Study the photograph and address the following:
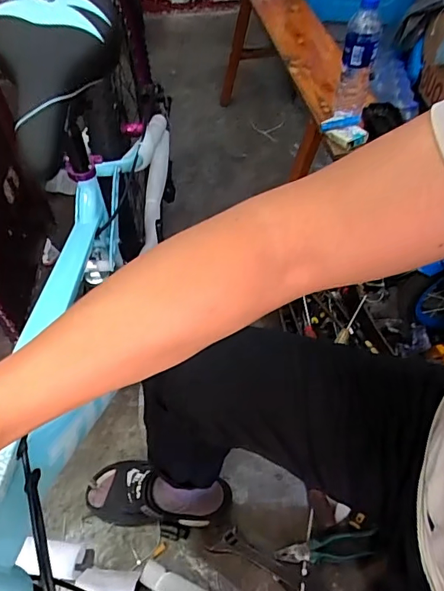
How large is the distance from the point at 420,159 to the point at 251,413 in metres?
0.34

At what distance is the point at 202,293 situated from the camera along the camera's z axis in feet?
0.99

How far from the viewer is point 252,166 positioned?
1.58m

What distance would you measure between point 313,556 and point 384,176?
0.77 meters

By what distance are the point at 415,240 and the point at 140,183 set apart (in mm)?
1003

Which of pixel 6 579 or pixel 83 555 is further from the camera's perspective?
pixel 83 555

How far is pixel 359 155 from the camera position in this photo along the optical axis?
1.033 feet

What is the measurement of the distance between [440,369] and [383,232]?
1.104 ft

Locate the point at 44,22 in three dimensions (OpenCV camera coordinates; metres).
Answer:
(-0.219, -0.336, 0.582)

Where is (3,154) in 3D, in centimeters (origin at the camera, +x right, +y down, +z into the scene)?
(-51.6, -33.3, 110.7)

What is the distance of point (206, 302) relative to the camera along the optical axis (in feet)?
1.00

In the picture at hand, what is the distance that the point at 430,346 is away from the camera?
1.10 metres

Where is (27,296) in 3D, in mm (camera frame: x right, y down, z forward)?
(-487, 2, 1159)

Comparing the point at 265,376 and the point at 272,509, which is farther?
the point at 272,509

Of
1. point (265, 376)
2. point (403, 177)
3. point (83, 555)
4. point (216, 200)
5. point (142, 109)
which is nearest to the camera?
point (403, 177)

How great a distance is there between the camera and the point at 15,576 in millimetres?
370

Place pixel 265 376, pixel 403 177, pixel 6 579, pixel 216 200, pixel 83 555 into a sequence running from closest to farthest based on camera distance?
pixel 403 177 → pixel 6 579 → pixel 265 376 → pixel 83 555 → pixel 216 200

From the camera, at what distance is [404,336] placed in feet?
3.56

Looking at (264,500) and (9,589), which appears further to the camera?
(264,500)

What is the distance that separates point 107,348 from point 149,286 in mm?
48

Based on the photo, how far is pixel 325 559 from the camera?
0.82m

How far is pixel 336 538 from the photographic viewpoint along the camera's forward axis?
83.8cm

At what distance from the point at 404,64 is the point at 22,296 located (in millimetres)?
1449
